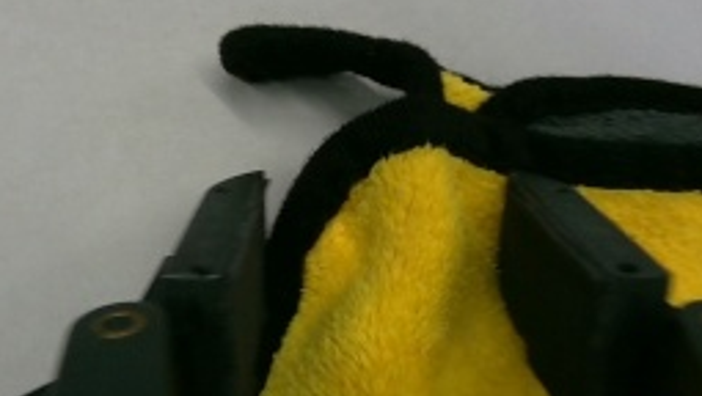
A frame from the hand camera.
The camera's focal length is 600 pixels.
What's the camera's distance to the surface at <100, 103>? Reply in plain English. Looking through the camera, the surface at <100, 103> is about 0.121 meters away.
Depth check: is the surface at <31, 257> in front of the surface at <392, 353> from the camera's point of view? no
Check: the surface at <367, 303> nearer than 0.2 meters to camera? yes
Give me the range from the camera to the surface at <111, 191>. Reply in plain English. Seen from the camera, the surface at <111, 191> lies at a depth of 0.113 meters.
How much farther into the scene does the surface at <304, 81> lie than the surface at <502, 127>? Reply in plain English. Behind the surface at <502, 127>, at a greater camera distance, sits the surface at <304, 81>, by 0.029 meters.
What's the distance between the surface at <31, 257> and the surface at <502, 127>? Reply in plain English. From the surface at <31, 257> to the surface at <502, 127> it is 0.086 meters.
